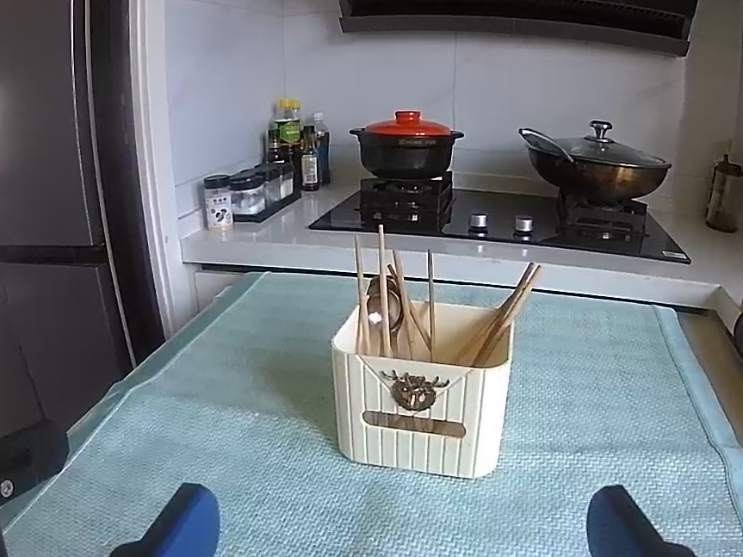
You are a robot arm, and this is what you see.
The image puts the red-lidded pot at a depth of 106.3 centimetres.
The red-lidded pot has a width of 20.3 centimetres.
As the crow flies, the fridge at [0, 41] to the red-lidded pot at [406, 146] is 101.3 centimetres.
